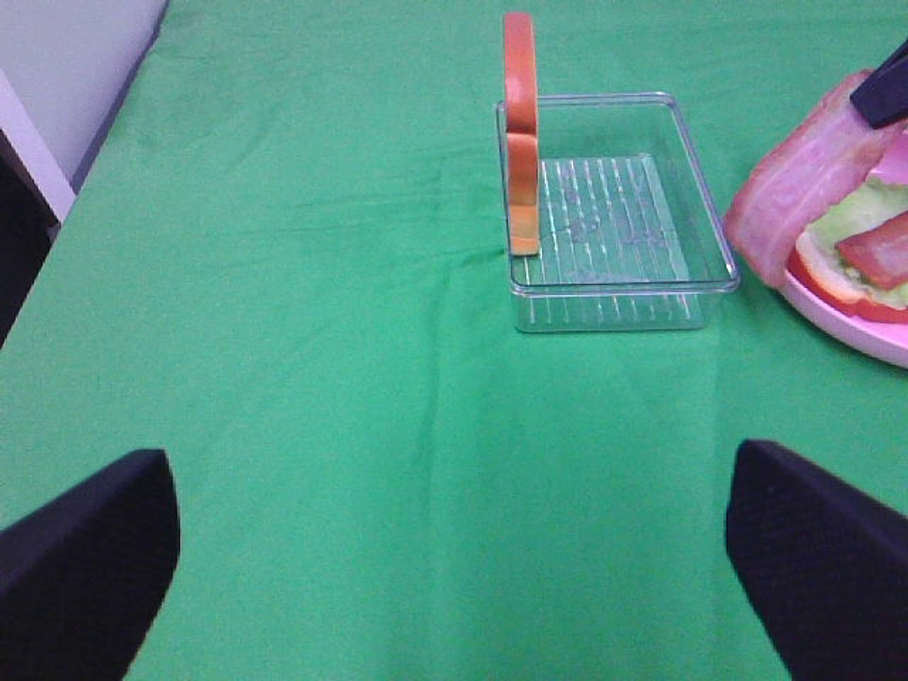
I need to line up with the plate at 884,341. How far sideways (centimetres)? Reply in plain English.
The lateral move that lines the hand up with the plate at 884,341 is 24.9 centimetres to the right.
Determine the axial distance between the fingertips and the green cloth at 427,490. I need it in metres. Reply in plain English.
Moving straight along its axis, the tool tip reaches the level of the green cloth at 427,490 after 0.221 metres.
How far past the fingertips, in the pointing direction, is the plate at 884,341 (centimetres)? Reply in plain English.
The approach-axis offset between the TCP and the plate at 884,341 is 26.3 centimetres.
